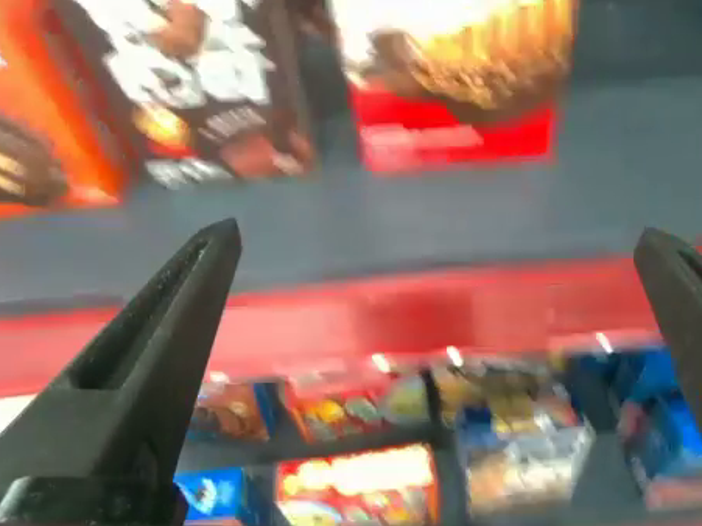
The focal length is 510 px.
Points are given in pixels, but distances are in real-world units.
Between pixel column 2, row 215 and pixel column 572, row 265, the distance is 29.0 cm.
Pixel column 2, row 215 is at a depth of 28.8 cm.
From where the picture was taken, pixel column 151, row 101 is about 23.6 cm away.
